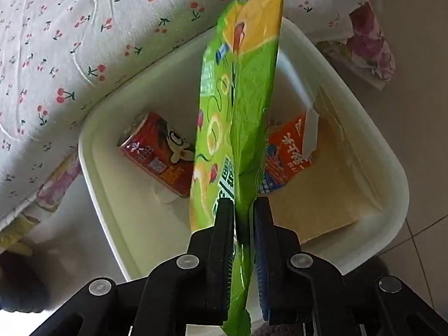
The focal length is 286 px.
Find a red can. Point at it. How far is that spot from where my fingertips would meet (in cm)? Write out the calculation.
Where the fingertips would meet: at (245, 212), depth ≈ 12.9 cm
Red can: at (158, 151), depth ≈ 24.7 cm
Forward = object depth - fingertip depth = 24.7 - 12.9 = 11.8 cm
Right of the fingertips ≈ -7.6 cm
Down from the fingertips ≈ -2.1 cm
Total distance = sqrt(forward^2 + right^2 + down^2) = sqrt(11.8^2 + (-7.6)^2 + (-2.1)^2) = 14.2 cm
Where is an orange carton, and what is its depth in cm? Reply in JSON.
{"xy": [288, 160], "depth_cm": 30.9}
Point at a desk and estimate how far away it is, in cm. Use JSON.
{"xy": [66, 25], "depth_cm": 21.8}
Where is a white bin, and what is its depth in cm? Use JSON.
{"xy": [376, 146], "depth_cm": 19.0}
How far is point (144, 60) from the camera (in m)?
0.22
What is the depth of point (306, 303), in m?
0.07
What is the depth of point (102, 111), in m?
0.24
